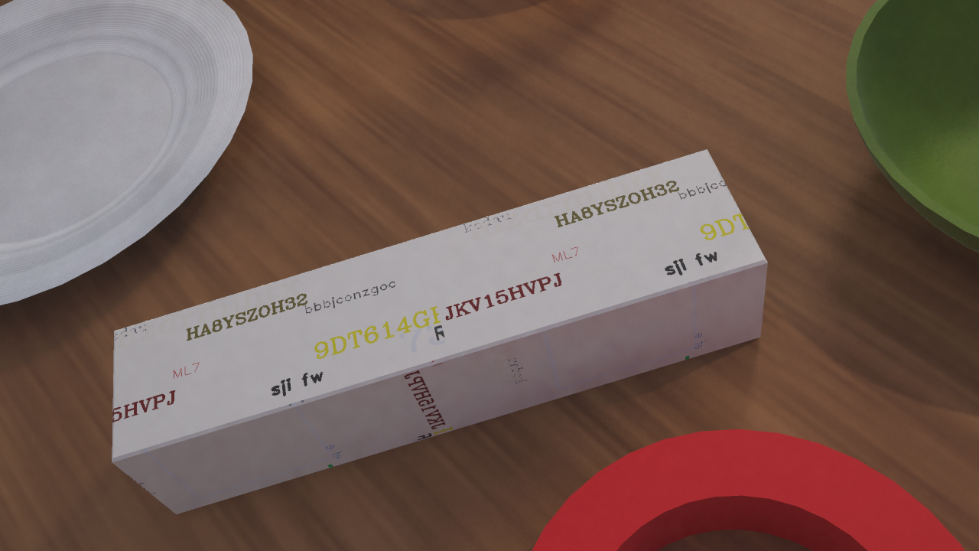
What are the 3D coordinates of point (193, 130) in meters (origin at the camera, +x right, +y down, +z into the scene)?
(-0.117, -0.057, 0.368)

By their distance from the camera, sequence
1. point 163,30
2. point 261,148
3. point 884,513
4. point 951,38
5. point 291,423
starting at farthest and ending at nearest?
point 163,30, point 261,148, point 951,38, point 291,423, point 884,513

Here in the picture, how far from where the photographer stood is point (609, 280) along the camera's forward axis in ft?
0.841

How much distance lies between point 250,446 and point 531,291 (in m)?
0.090

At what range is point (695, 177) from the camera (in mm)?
271

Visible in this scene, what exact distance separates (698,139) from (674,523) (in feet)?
0.481

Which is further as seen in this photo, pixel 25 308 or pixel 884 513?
pixel 25 308

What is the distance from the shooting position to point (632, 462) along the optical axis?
0.794ft

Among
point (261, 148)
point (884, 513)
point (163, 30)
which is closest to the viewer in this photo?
point (884, 513)

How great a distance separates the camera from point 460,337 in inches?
10.02

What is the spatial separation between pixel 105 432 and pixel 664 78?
234 mm

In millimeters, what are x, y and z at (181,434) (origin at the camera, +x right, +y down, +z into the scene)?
(-83, 43, 253)

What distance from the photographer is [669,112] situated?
342 mm

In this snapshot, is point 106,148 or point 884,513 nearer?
point 884,513

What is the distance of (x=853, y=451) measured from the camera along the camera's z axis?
258mm

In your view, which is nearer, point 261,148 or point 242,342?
point 242,342

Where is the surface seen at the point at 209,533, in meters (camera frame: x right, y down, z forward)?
(-0.084, 0.077, 0.279)

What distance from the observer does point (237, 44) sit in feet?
1.271

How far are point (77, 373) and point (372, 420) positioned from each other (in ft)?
0.403

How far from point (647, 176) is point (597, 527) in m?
0.103

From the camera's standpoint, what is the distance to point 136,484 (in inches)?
11.57

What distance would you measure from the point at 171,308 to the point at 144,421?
0.082m

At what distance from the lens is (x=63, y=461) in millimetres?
304
